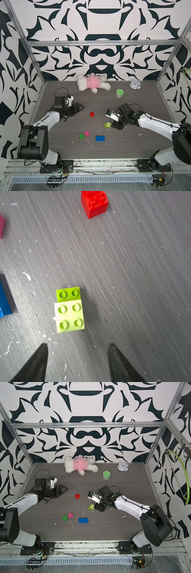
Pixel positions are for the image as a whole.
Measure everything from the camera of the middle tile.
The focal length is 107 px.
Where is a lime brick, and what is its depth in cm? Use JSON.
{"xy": [68, 294], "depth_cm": 14.1}
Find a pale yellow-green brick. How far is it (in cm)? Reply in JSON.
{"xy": [69, 316], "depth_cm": 12.1}
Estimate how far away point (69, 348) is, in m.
0.156
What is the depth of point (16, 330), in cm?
15.7
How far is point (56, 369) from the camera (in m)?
0.154
